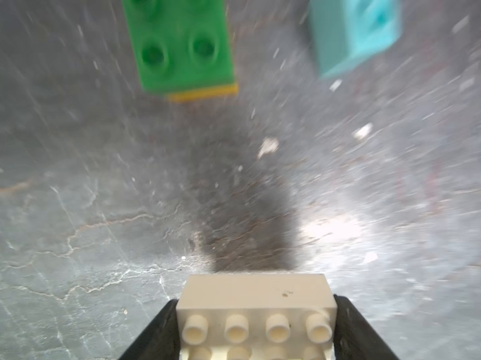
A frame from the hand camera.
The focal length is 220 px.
In terms of the image's left and right, which way does the white lego brick at 255,297 go to reach the light blue brick at 353,34? right
Which way in the image, up or down, should the robot move the light blue brick at 353,34 to put it at the white lego brick at 255,297? down
